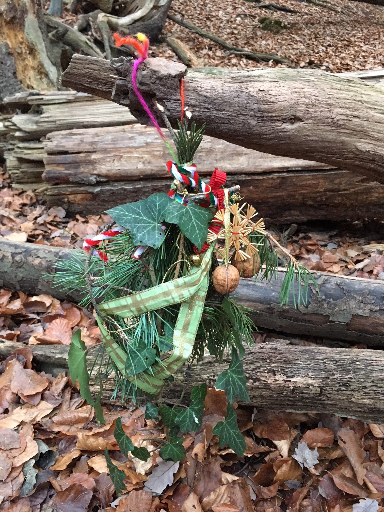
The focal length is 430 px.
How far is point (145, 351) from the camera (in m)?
0.572
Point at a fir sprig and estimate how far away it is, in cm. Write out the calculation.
Location: (188, 141)
Edge pixels: (182, 163), (193, 121)
Span in pixels = √((193 - 182)² + (163 - 121)²) = 43 px
True span ≈ 5.7 cm
Depth = focal length × true span / span in pixels = 430 × 5.7 / 43 = 57.0 cm
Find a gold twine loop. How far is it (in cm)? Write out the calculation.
Location: (227, 227)
Edge pixels: (227, 188), (227, 267)
Span in pixels = 267 - 188 = 79 px
True span ≈ 10.1 cm
Depth = focal length × true span / span in pixels = 430 × 10.1 / 79 = 55.0 cm
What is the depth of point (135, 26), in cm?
290.4
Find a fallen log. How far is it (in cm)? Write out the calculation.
Location: (227, 44)
Edge pixels: (167, 17), (288, 63)
Span in pixels = √((288 - 167)² + (63 - 17)²) = 129 px
True span ≈ 87.5 cm
Depth = focal length × true span / span in pixels = 430 × 87.5 / 129 = 291.7 cm
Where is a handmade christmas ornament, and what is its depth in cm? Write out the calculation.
Location: (172, 269)
Edge pixels: (134, 395), (180, 85)
Span in pixels = √((180 - 134)² + (395 - 85)²) = 313 px
True span ≈ 42.4 cm
Depth = focal length × true span / span in pixels = 430 × 42.4 / 313 = 58.2 cm
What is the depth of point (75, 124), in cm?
162.5
